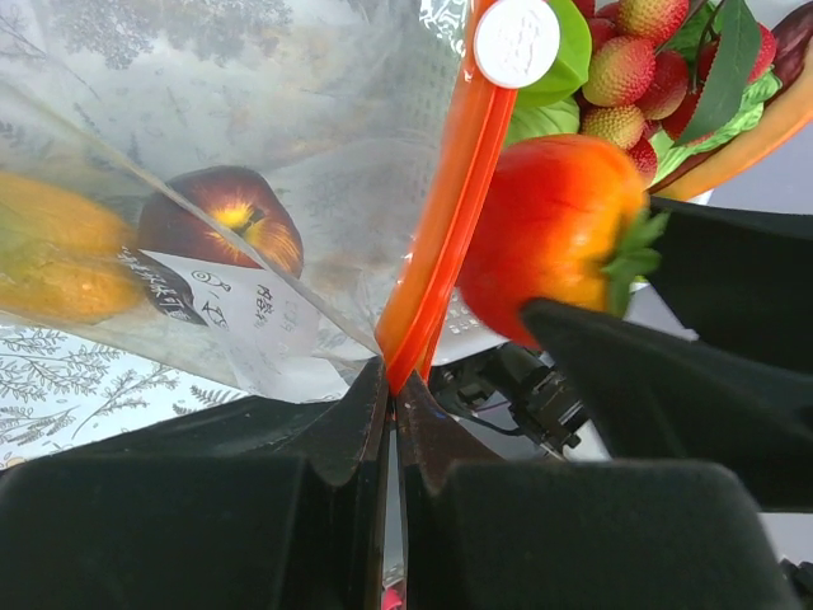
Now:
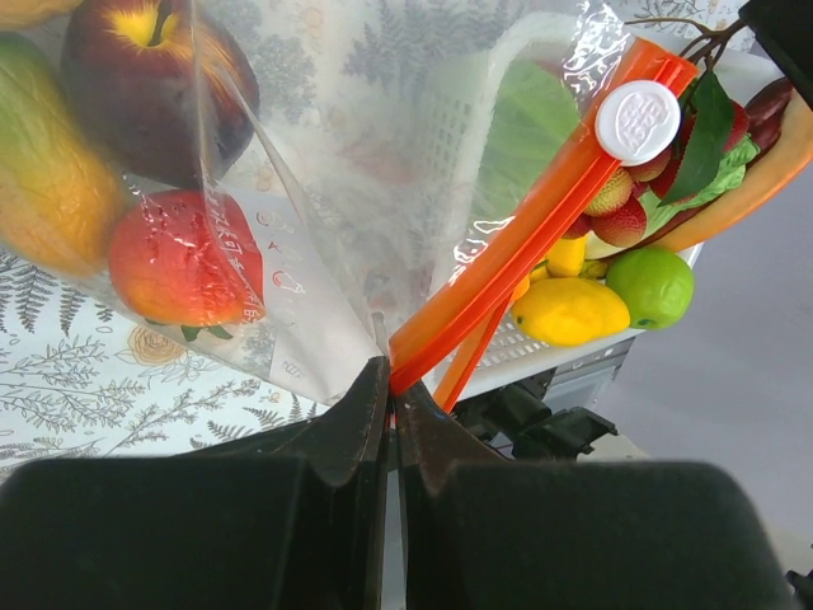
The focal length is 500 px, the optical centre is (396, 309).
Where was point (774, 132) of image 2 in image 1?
[797, 66]
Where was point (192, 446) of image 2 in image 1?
[175, 412]
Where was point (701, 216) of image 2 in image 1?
[712, 161]
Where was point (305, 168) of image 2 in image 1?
[284, 108]
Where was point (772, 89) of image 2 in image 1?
[800, 13]
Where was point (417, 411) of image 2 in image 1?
on the gripper
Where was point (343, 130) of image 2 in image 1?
[325, 64]
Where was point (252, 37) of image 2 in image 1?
out of view
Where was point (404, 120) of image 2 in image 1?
[393, 53]
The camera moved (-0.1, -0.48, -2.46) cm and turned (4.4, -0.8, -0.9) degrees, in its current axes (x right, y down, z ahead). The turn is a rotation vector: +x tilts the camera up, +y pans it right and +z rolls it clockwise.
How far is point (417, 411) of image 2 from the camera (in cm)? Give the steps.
Same point in image 1: it moves with the camera, so can't triangulate
Estimated depth ≈ 10.0 cm
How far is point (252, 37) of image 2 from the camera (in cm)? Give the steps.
Same point in image 1: out of view, so can't triangulate
Estimated depth ≈ 27.8 cm
